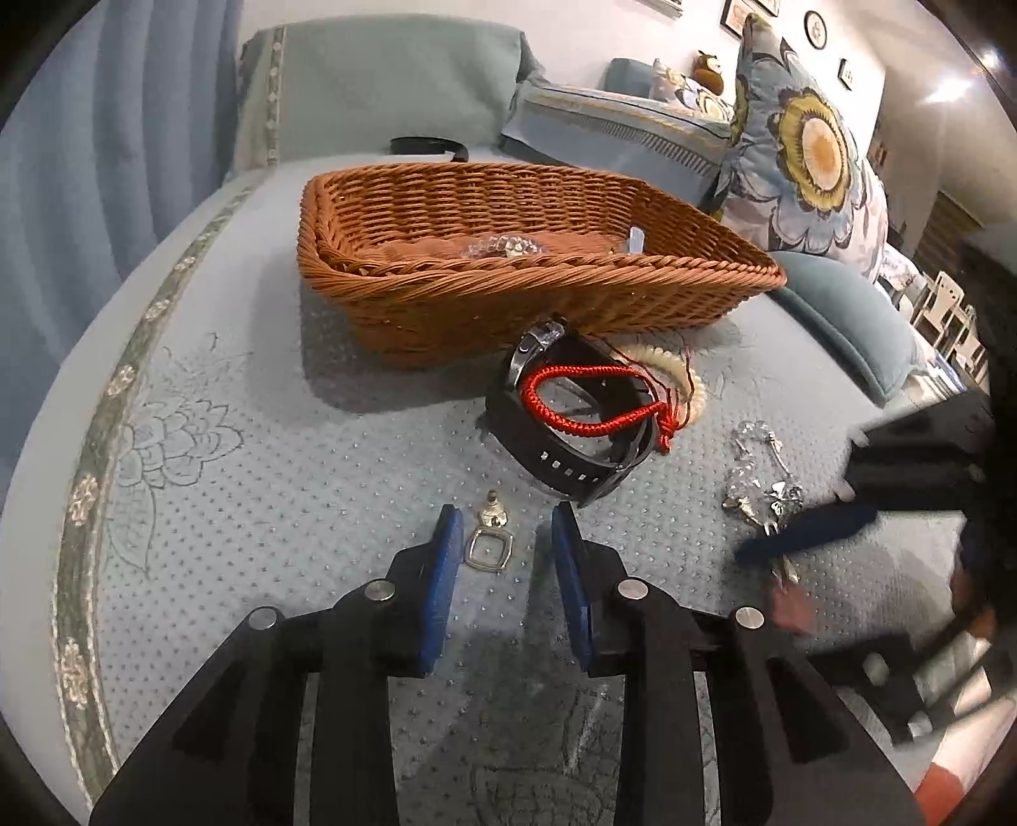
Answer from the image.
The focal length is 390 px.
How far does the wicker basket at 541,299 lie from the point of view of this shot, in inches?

5.8in

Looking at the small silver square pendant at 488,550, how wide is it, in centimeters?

1.4cm

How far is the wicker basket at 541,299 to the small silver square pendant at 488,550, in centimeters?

9.4cm

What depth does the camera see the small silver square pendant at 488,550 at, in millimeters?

123mm

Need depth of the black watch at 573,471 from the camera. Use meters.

0.129m

